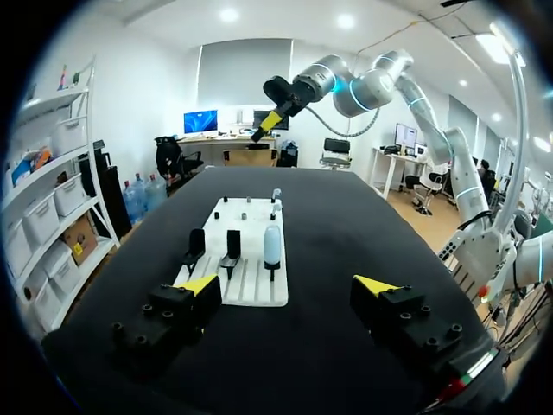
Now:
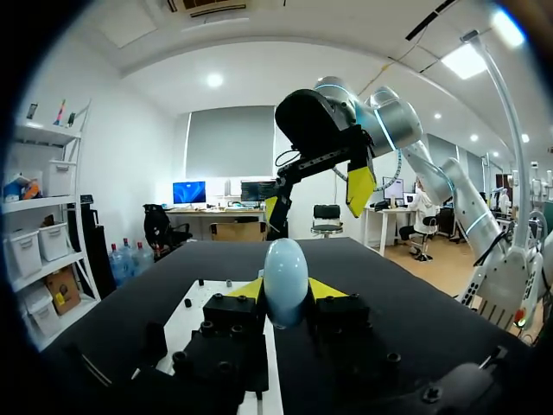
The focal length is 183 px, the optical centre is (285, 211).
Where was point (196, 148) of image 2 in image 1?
[208, 78]
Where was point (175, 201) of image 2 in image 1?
[186, 131]
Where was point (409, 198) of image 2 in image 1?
[420, 150]
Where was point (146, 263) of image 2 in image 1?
[159, 193]
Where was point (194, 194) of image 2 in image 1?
[206, 123]
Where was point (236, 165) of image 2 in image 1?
[249, 93]
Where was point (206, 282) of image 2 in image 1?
[229, 199]
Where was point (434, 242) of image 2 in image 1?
[438, 200]
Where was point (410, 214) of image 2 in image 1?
[419, 166]
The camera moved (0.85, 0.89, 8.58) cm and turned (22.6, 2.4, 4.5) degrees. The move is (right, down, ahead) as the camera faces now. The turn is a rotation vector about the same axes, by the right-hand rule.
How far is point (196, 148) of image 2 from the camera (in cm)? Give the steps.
Match in image 1: (208, 78)
Lens distortion: too large to triangulate
Depth by eye: about 262.9 cm
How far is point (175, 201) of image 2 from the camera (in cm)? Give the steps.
Match in image 1: (186, 131)
Lens distortion: too large to triangulate
Depth by eye: about 244.3 cm
